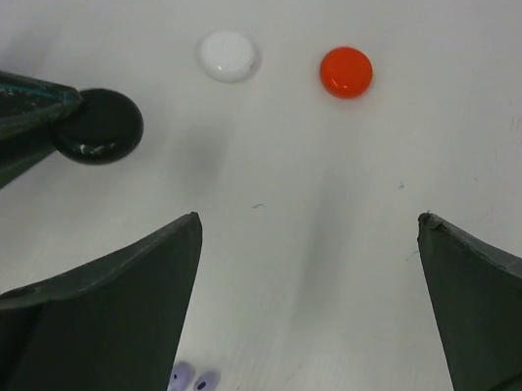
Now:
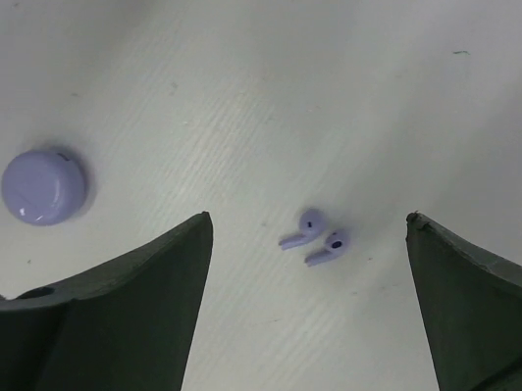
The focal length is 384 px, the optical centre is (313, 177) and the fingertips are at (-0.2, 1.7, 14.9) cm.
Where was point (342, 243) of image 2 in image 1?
[207, 382]
